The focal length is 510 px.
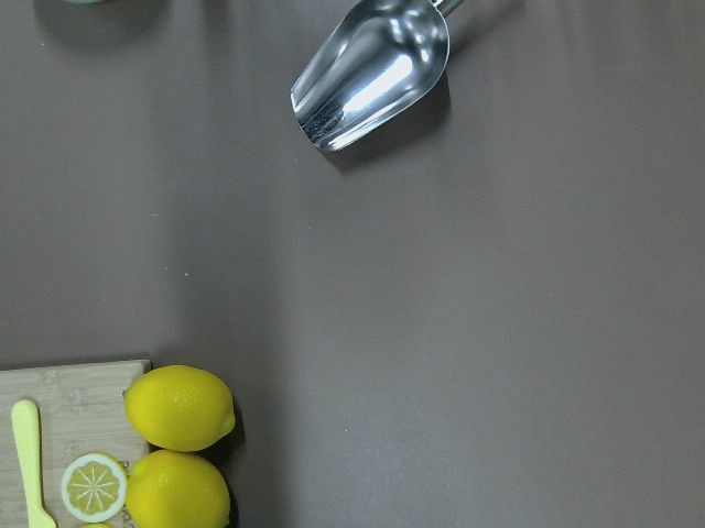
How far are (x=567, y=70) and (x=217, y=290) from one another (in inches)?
14.44

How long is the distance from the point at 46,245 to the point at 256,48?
0.871ft

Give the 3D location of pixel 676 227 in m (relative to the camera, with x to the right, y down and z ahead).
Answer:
(0.277, -0.030, 0.436)

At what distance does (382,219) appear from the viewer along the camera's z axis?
1.482 ft

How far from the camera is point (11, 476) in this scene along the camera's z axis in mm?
442

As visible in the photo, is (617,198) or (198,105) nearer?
(617,198)

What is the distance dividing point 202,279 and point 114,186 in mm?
121

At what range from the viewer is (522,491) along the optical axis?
433 millimetres

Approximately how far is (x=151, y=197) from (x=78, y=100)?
11.7 cm

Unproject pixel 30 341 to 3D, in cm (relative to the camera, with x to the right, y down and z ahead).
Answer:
(-29.7, 7.3, 46.6)

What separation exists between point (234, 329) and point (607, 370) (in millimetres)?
325

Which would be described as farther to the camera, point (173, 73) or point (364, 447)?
point (173, 73)

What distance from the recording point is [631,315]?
434 mm

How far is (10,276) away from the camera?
0.471 metres

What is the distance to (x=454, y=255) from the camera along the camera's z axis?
44.6 centimetres

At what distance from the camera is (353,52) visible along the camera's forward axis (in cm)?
43.2

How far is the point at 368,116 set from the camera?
0.433m

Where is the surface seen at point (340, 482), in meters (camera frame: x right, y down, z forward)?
(-0.011, 0.191, 0.442)

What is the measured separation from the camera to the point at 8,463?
0.443m

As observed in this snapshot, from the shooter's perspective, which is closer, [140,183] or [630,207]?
[630,207]

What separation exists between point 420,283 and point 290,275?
11.5cm
